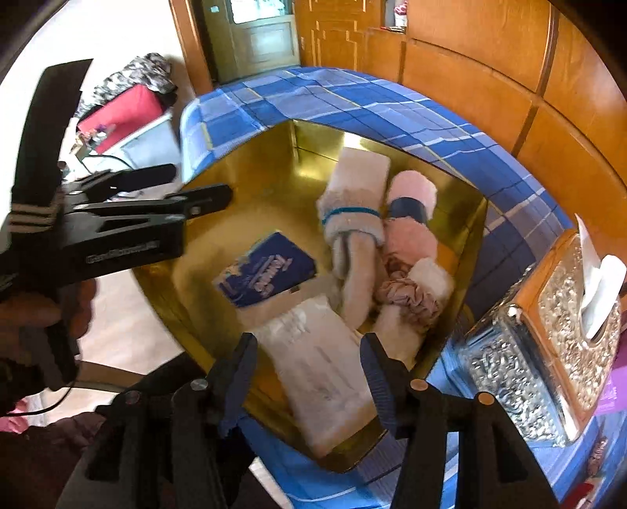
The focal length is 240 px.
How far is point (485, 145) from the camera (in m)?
0.32
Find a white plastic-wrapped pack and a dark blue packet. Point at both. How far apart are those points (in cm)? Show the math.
White plastic-wrapped pack: pixel (321, 368), depth ≈ 13.9 cm
Dark blue packet: pixel (267, 274), depth ≈ 18.8 cm
Difference across the image ≈ 7.0 cm
Depth difference = 18.8 − 13.9 = 4.9 cm
Straight-line distance = √(difference across the image² + depth difference²) = √(7.0² + 4.9²) = 8.5 cm
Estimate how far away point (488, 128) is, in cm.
34.9
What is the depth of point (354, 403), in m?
0.12
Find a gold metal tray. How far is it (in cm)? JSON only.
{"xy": [254, 202], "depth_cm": 27.5}
